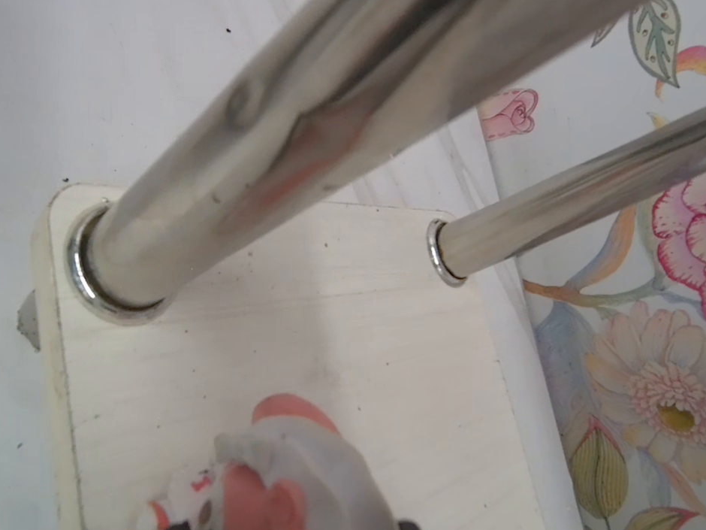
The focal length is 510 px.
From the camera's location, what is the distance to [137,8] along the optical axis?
23.3cm

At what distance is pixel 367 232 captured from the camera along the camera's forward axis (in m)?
0.209

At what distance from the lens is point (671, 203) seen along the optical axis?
0.436m

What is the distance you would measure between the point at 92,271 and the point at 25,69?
0.393ft

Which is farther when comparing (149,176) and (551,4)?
(149,176)

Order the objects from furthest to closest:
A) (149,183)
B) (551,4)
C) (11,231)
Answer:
(11,231) > (149,183) > (551,4)

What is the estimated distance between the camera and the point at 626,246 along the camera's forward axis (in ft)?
1.486

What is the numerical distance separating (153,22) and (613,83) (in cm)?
39.4

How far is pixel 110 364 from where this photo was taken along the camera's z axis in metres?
0.118

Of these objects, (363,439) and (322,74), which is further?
(363,439)

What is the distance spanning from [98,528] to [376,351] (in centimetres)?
11.0

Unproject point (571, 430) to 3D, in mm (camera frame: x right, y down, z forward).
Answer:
(185, 134, 467)

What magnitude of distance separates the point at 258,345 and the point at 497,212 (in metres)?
0.121

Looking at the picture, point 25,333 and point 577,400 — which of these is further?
point 577,400

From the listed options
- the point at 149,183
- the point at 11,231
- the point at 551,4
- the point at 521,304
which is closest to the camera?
the point at 551,4

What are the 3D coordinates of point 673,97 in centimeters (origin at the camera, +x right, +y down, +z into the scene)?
(25.0, -12.5, 44.0)

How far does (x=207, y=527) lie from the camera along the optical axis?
83mm

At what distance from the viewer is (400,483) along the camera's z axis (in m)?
0.182

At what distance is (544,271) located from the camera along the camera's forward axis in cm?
49.2

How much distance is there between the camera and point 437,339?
0.222 meters

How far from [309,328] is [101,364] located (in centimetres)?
7.1

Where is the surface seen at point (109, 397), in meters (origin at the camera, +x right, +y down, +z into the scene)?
(-0.060, 0.030, 0.116)

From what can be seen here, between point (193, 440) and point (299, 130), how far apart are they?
0.299 ft
